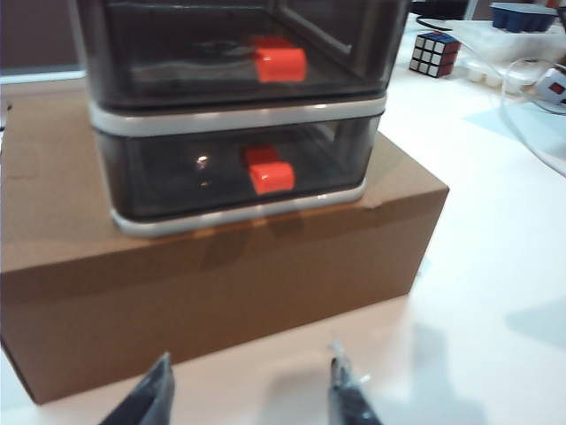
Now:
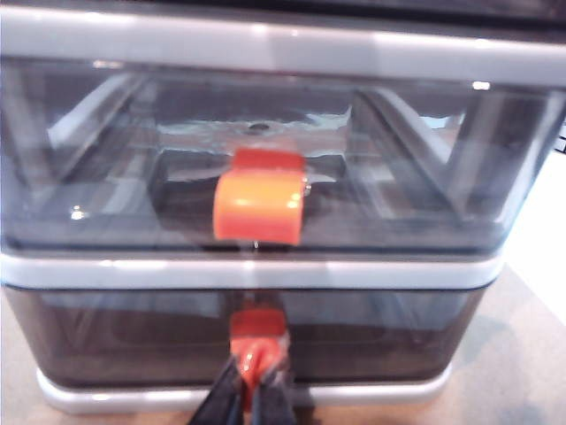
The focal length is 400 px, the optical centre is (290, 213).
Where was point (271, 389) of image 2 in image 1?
on the gripper
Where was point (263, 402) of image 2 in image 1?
on the gripper
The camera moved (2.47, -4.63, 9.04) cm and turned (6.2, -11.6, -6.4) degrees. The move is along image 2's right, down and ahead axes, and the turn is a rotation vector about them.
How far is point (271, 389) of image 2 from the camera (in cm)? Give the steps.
Match in image 1: it moves with the camera, so can't triangulate
Depth by eye ≈ 8.4 cm
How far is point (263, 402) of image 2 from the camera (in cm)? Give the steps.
Match in image 1: it moves with the camera, so can't triangulate
Depth by eye ≈ 8.0 cm
